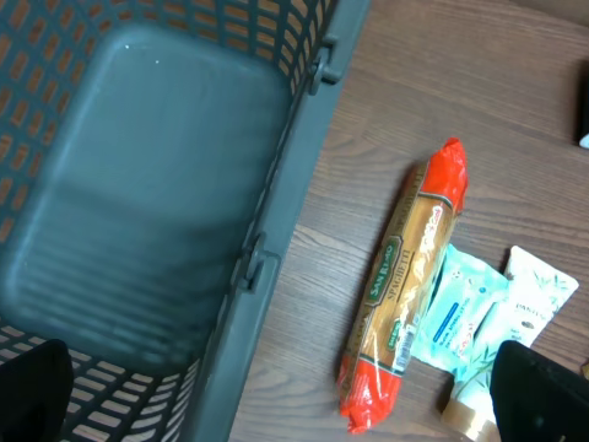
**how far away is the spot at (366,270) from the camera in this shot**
0.459 m

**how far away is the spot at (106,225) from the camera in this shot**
0.417 m

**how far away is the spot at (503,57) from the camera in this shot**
0.520 m

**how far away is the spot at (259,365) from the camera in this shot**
0.430 m

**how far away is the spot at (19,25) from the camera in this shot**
0.302 m

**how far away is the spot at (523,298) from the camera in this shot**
0.435 m

